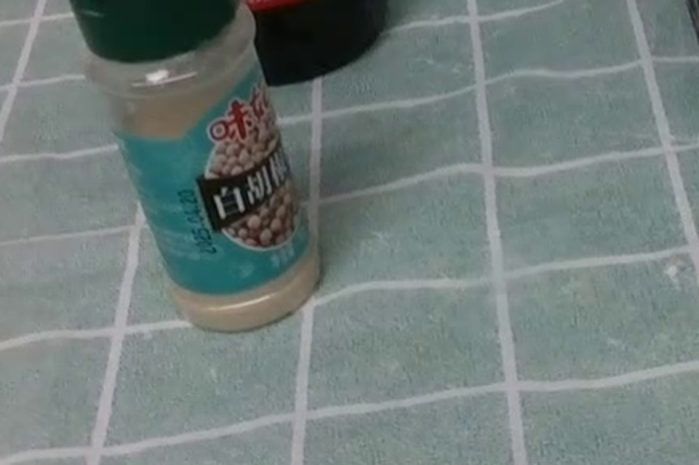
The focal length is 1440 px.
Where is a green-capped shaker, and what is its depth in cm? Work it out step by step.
Pixel: (197, 114)
Opposite edges: (114, 131), (265, 81)
Apparent size = sqrt((265 - 114)**2 + (131 - 81)**2) = 159 px
Real size ~ 3.4 cm
Depth = focal length * real size / apparent size = 1440 * 3.4 / 159 = 30.8 cm
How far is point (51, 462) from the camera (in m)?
0.327
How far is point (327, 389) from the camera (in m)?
0.332
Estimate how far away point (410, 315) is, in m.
0.346
